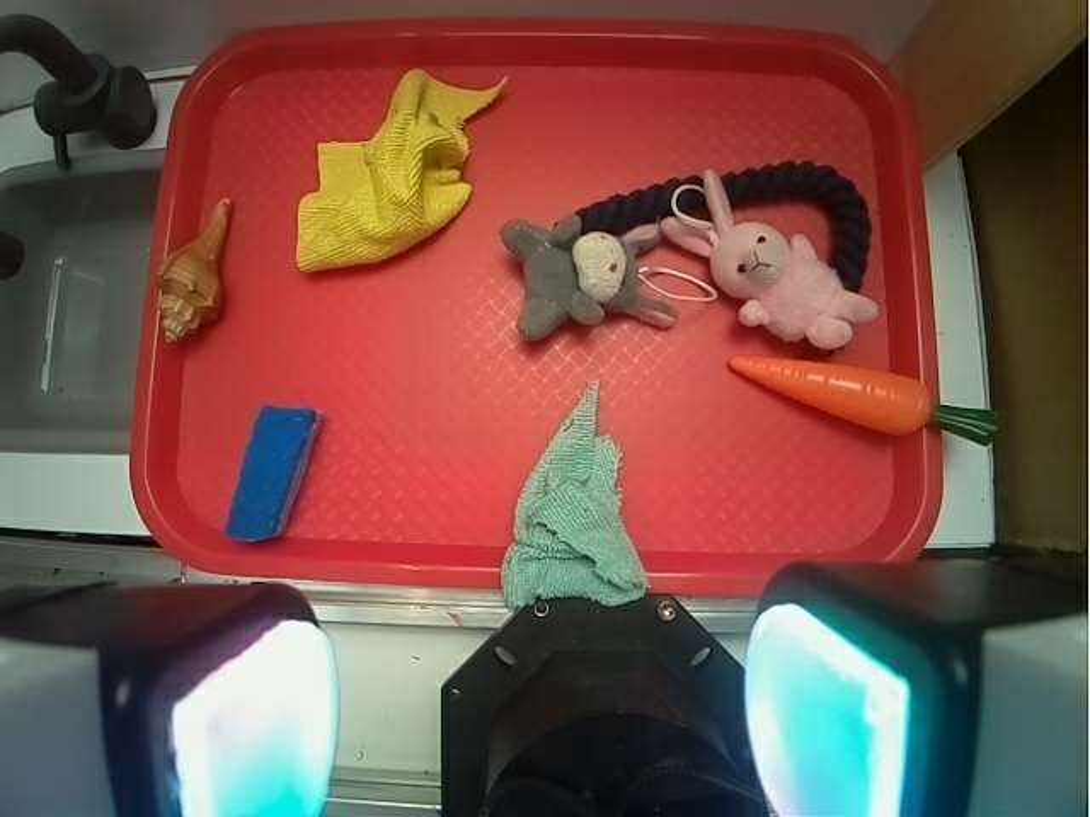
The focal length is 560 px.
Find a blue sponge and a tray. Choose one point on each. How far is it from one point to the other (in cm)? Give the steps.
Blue sponge: pixel (281, 441), depth ≈ 27.0 cm
Tray: pixel (743, 484), depth ≈ 27.4 cm
Offset across the image ≈ 22.6 cm
Depth offset = 27.4 - 27.0 = 0.4 cm
Straight-line distance = sqrt(offset across the image^2 + depth offset^2) = sqrt(22.6^2 + 0.4^2) = 22.6 cm
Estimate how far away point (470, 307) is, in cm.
28.8
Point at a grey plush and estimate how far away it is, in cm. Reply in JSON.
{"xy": [554, 302], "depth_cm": 25.8}
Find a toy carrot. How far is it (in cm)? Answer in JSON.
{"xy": [883, 400], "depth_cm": 25.6}
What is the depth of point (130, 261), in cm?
30.7
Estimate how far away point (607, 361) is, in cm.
28.2
